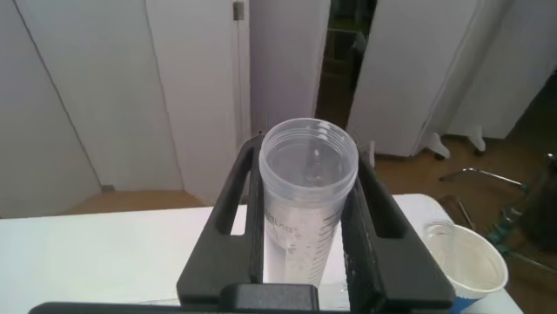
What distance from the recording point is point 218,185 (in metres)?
1.193

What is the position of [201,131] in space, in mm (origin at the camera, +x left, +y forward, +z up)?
(284, 1072, 110)

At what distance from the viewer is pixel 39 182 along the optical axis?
1172 millimetres

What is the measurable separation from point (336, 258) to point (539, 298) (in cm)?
122.4

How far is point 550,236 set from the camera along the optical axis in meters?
1.208

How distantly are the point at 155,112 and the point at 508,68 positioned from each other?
6.034 ft

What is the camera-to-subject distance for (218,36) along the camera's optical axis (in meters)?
0.785

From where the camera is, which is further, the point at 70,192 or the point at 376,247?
the point at 70,192

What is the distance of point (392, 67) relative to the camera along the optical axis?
1319mm

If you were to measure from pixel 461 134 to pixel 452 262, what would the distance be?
6.190 ft

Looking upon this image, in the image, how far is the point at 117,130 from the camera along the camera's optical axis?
1.191m

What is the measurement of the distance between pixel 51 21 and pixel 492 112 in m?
2.218

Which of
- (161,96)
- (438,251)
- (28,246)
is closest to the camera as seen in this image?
(438,251)

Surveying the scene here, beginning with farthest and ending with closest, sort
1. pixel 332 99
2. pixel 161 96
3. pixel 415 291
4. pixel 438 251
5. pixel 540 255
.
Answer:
1. pixel 332 99
2. pixel 540 255
3. pixel 161 96
4. pixel 438 251
5. pixel 415 291

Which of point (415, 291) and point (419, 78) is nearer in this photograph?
point (415, 291)

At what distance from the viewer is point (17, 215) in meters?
1.168

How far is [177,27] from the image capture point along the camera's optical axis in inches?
34.13

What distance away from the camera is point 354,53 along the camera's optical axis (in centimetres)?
234.4

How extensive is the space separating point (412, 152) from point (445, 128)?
1.335 feet

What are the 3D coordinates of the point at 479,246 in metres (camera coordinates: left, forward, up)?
(-0.215, 0.295, -0.091)

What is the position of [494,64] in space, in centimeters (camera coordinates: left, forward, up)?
(-119.7, 153.2, 52.2)

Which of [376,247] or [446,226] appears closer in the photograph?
[376,247]

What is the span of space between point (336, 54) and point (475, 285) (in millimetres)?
2504
